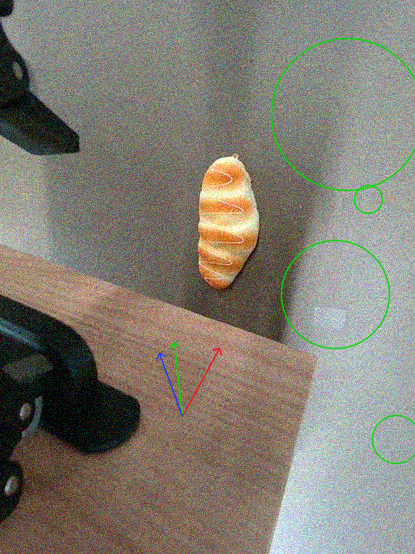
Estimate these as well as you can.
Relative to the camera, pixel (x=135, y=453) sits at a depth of 0.123 m.
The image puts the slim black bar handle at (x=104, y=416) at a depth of 0.132 m.
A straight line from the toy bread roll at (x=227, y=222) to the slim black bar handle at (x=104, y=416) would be 0.233 m long.
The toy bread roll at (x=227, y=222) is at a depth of 0.330 m.
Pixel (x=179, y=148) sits 0.364 m from the camera.
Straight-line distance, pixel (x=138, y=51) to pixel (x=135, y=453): 0.373 m.
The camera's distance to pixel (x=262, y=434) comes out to 0.139 m.
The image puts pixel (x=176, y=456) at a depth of 0.125 m.
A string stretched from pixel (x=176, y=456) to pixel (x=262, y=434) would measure 0.036 m.
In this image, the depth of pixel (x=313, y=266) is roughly 0.347 m.
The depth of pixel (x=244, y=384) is 0.162 m.
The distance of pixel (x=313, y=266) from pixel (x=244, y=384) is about 0.214 m.
